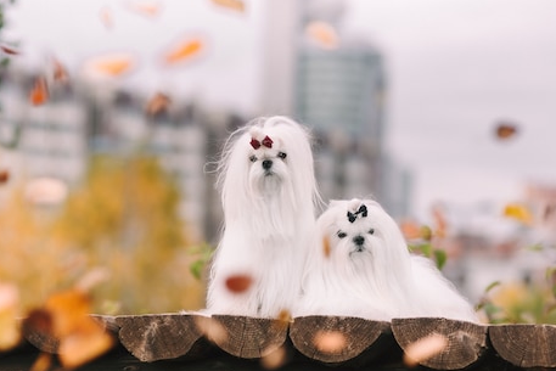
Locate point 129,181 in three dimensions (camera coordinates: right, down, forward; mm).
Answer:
(-4660, -113, 34988)

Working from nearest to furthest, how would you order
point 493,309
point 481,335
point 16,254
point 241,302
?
point 481,335, point 241,302, point 493,309, point 16,254

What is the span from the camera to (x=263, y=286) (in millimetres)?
3200

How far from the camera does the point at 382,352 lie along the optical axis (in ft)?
9.00

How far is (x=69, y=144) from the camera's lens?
5786cm

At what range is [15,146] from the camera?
638 centimetres

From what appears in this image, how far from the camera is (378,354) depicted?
274cm

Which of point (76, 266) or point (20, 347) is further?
point (76, 266)

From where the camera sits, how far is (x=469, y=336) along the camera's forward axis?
8.49 feet

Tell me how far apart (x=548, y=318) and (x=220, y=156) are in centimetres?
244

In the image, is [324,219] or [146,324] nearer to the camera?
[146,324]

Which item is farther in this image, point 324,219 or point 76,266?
point 76,266

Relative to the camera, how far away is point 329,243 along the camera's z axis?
3293 mm

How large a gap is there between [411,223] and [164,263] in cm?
2623

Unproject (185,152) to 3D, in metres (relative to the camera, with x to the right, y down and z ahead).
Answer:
(-5.07, -1.80, 61.08)

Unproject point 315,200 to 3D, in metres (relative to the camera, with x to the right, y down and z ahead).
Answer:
(0.12, 0.05, 3.53)

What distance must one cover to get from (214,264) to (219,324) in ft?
2.22

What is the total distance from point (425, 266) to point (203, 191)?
2133 inches

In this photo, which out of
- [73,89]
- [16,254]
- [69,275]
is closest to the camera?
[69,275]

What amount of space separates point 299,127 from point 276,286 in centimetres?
54

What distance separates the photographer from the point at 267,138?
3.28 meters

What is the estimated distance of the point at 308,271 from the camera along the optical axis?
3.27m

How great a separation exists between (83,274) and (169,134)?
41606 millimetres
